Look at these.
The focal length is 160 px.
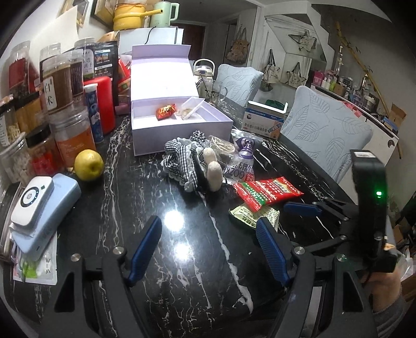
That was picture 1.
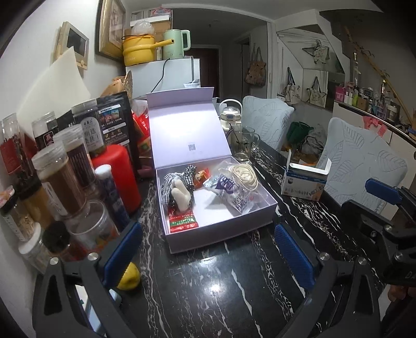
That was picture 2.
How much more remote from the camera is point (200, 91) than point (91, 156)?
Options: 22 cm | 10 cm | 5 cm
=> 22 cm
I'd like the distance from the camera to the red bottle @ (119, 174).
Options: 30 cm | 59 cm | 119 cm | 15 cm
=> 30 cm
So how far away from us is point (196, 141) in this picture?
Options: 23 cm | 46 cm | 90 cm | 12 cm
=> 46 cm
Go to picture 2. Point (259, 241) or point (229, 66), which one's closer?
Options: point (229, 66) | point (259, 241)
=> point (259, 241)
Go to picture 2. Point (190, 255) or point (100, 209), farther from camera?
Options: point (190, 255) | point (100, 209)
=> point (190, 255)
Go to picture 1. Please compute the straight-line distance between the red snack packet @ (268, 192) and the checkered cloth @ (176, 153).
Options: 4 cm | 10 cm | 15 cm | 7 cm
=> 15 cm
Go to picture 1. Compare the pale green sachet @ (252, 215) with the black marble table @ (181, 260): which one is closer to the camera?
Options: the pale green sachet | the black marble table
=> the black marble table
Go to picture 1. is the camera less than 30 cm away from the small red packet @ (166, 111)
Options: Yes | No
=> No
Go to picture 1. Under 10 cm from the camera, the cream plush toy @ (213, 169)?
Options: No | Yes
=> No
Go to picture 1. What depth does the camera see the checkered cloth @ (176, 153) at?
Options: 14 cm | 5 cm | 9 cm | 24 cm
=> 24 cm
